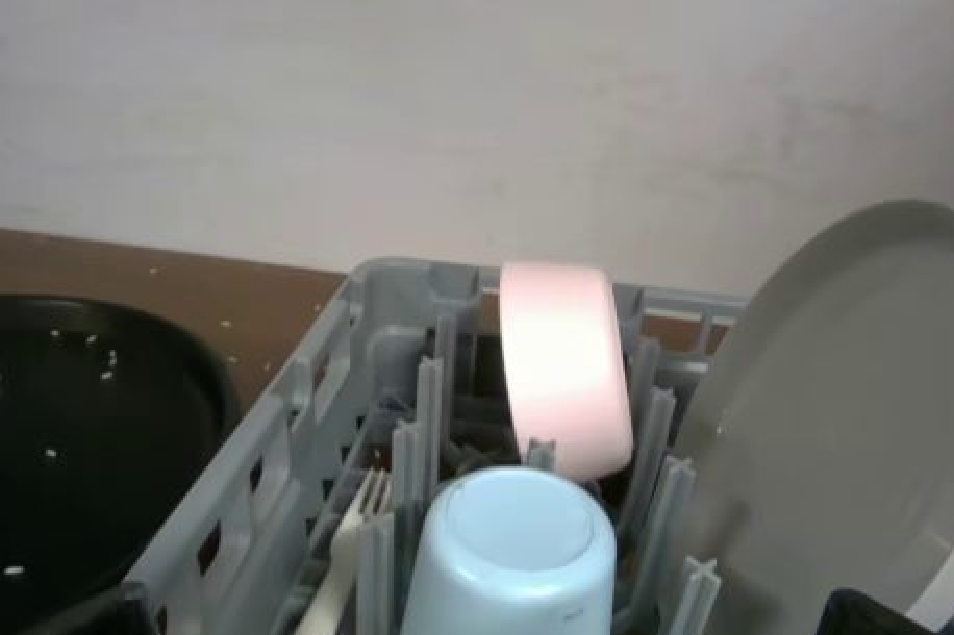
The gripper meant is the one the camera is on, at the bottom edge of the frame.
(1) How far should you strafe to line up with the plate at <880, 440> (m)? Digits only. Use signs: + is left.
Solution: -0.140
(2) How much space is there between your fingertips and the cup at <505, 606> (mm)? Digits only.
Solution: 93
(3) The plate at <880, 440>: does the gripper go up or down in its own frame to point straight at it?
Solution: down
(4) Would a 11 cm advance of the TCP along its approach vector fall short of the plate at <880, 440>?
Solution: Yes.
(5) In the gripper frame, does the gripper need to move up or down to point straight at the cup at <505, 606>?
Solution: down
